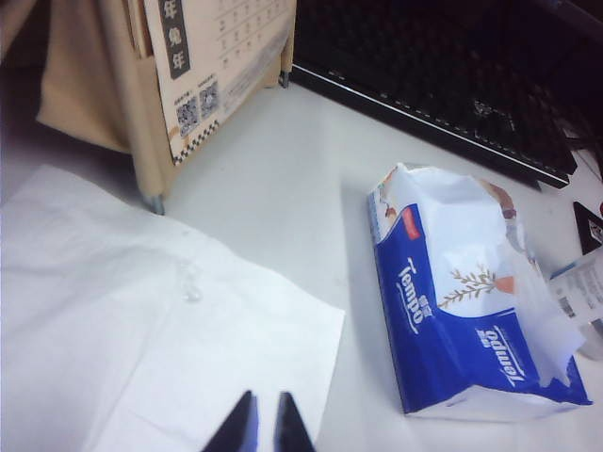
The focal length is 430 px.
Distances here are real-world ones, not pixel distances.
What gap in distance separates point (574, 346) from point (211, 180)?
22.3cm

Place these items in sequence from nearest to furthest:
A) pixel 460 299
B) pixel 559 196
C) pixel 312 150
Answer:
pixel 460 299
pixel 312 150
pixel 559 196

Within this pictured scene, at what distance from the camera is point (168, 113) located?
22.0 cm

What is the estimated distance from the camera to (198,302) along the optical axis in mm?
228

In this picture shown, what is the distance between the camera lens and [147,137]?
0.690ft

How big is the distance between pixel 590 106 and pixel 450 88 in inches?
15.33

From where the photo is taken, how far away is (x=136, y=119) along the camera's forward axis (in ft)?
0.66

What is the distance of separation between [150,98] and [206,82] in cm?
4.7

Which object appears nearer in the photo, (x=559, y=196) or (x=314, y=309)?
(x=314, y=309)

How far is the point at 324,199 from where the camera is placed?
319 millimetres

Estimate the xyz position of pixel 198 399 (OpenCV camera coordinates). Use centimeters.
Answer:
(-5.2, 8.1, 20.1)

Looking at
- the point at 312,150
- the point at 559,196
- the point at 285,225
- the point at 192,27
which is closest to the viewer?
the point at 192,27

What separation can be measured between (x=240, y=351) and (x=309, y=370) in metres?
0.04

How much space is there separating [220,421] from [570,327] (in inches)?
6.93

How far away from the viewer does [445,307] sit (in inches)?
9.52

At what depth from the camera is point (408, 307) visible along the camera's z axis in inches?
10.18

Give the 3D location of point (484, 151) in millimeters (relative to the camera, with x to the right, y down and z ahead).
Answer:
(184, -80, 451)

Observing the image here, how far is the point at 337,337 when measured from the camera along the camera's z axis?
0.844ft

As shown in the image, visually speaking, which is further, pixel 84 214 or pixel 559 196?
pixel 559 196

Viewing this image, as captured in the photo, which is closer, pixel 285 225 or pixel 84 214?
pixel 84 214

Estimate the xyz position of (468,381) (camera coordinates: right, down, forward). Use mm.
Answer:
(78, 76, 211)

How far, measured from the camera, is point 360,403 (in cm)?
24.1

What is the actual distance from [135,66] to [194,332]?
0.13 meters
